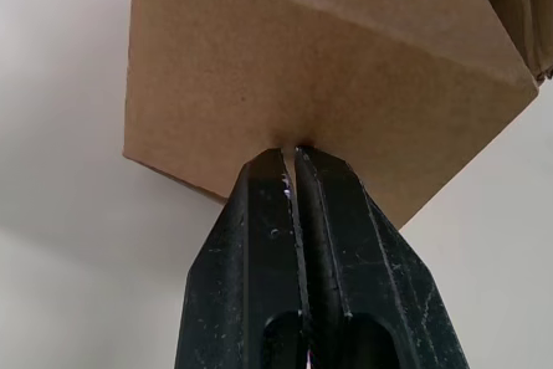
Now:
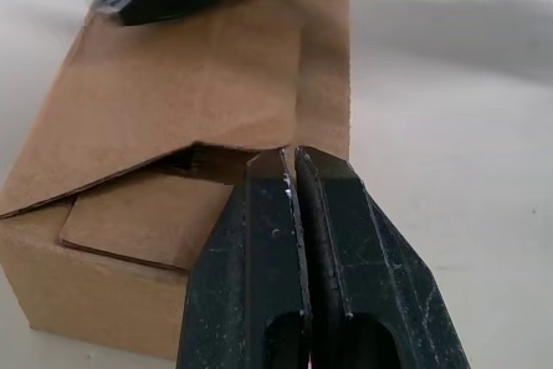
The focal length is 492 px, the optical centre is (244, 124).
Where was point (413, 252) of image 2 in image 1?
on the gripper
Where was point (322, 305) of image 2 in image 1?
on the gripper
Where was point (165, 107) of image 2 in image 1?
moved
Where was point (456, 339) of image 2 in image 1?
on the gripper
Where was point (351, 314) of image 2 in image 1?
on the gripper
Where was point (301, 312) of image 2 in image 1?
on the gripper
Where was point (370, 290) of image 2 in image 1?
on the gripper
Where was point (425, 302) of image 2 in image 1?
on the gripper
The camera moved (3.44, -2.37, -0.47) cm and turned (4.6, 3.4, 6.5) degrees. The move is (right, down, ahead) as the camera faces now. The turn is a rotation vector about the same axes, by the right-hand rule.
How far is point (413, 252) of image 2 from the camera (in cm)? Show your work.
Same point in image 1: it moves with the camera, so can't triangulate
Depth ≈ 6.7 cm
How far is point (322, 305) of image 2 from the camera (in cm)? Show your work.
Same point in image 1: it moves with the camera, so can't triangulate
Depth ≈ 6.2 cm
